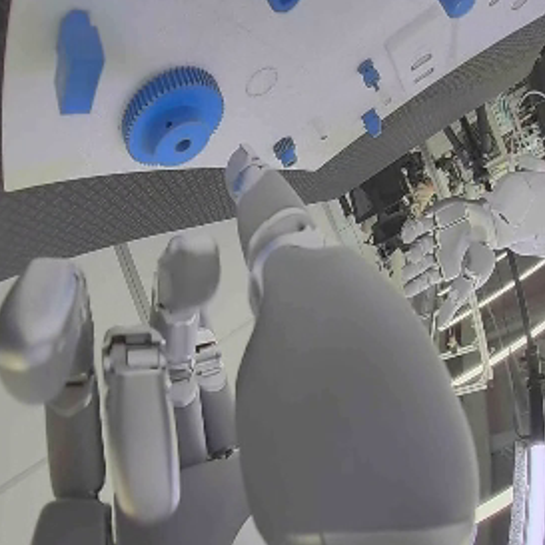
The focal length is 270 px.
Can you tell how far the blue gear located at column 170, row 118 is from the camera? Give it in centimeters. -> about 12.6 cm
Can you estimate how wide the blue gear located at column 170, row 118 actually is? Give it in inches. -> about 2.2 in
